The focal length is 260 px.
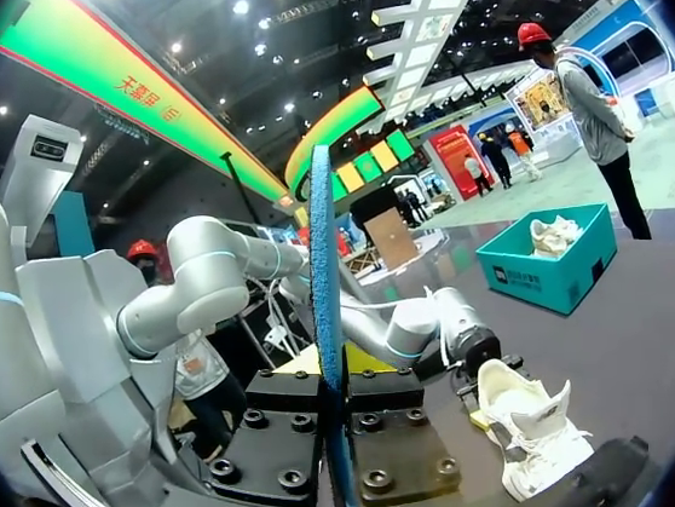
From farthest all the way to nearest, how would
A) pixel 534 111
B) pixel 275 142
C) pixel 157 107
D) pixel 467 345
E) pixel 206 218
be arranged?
pixel 275 142 → pixel 534 111 → pixel 157 107 → pixel 206 218 → pixel 467 345

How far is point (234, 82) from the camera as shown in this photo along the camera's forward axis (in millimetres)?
4581

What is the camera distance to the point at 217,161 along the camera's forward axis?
6.339m

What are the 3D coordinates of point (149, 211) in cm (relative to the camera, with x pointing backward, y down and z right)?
(-585.4, -121.6, -539.7)

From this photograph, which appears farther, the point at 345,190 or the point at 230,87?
the point at 345,190

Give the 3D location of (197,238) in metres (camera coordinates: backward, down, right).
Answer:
(-0.395, -0.025, -0.240)

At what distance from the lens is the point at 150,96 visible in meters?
3.542

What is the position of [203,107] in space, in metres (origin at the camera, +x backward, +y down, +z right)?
(-4.743, -3.467, -3.151)

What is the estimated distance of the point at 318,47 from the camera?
15.059 ft

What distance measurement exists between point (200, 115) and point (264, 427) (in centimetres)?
656.7

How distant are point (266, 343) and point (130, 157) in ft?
19.353

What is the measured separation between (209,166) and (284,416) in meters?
7.894

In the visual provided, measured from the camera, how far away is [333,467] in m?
0.082

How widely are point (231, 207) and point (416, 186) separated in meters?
5.589

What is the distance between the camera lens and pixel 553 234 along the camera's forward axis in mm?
552

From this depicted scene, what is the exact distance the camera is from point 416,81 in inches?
253.69

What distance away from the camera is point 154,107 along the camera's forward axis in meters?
3.808

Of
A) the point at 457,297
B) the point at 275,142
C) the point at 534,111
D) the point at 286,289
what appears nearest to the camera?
the point at 457,297

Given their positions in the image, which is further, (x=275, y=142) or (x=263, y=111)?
(x=275, y=142)

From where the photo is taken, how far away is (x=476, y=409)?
316mm

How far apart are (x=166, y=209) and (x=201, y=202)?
1.092 metres

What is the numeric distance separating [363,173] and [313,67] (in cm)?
349.7

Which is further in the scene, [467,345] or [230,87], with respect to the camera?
[230,87]
